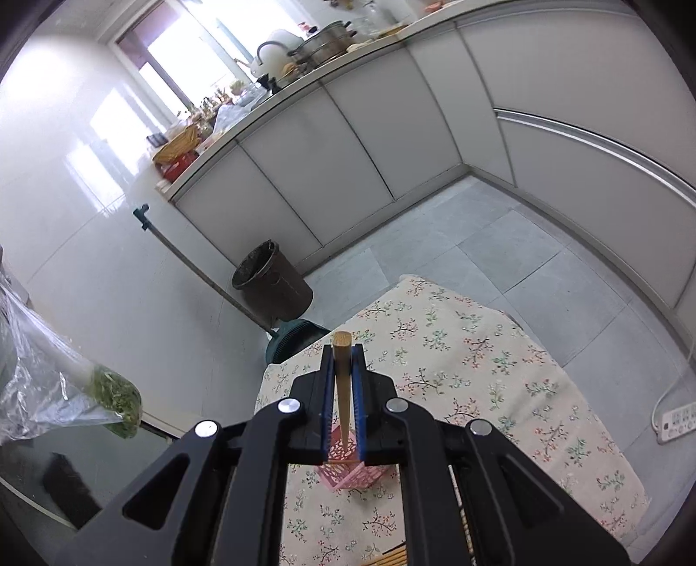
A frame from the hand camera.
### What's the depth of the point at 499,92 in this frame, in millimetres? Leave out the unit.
536

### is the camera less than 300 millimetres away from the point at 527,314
nope

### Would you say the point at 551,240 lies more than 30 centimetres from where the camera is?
yep

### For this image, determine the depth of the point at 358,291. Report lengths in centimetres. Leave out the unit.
107.8

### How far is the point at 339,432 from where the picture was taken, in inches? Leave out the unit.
13.4

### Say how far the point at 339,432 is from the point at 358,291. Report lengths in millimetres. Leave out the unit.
765

